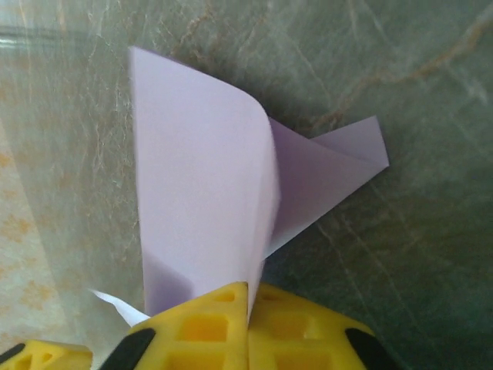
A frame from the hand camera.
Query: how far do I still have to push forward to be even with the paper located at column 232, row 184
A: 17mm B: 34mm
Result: A: 17mm
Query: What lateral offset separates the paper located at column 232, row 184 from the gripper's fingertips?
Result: 6mm left
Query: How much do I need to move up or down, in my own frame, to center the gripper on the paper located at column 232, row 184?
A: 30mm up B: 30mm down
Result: A: 30mm up
